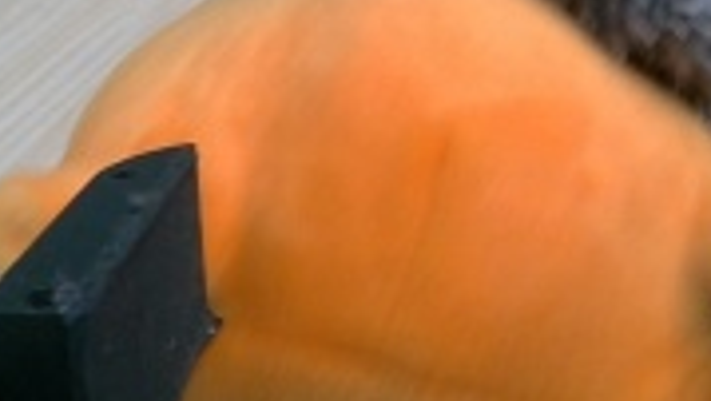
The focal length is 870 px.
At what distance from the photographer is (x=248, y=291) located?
0.099 m

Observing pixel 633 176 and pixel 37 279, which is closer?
pixel 37 279

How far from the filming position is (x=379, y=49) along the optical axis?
11.6 cm

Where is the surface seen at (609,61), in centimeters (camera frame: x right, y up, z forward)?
(3.8, 2.1, 12.6)

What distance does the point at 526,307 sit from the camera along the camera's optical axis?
0.357ft

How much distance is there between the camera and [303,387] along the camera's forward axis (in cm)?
10.0

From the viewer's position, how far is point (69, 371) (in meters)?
0.068

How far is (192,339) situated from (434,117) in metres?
0.042

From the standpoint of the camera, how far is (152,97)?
111 millimetres

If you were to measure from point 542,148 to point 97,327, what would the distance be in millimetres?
64

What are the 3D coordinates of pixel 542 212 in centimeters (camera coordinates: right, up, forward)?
(2.4, -0.1, 11.0)

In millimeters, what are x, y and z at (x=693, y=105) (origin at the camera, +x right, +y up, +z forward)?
(52, 15, 129)

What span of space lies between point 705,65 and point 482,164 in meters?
0.042

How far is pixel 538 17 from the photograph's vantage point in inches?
4.83

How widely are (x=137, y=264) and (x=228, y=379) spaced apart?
2.7 cm

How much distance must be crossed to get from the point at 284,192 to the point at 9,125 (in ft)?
0.591

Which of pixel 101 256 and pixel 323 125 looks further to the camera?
pixel 323 125

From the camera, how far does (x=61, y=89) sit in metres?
0.263

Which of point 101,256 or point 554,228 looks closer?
point 101,256

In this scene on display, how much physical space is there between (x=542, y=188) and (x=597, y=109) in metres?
0.015

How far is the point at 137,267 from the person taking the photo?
0.255 ft
